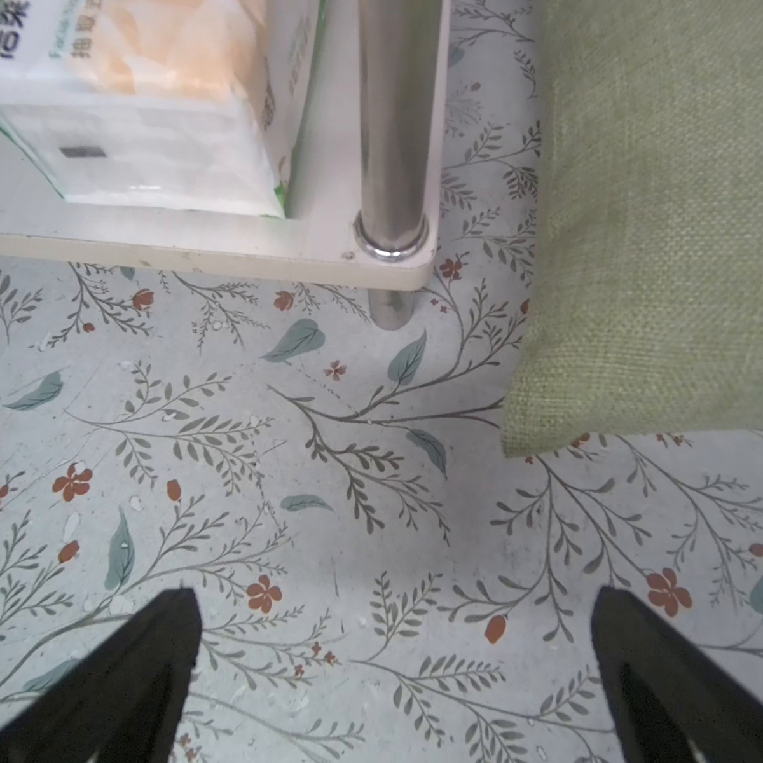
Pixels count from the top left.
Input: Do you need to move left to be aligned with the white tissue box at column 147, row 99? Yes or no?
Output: yes
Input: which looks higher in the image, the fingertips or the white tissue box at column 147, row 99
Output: the white tissue box at column 147, row 99
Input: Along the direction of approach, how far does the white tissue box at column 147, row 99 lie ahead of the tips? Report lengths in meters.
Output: 0.09m
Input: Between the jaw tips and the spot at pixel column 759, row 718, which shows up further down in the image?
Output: the spot at pixel column 759, row 718
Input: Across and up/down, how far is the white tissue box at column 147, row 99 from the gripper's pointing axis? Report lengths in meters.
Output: left 0.08m, up 0.10m
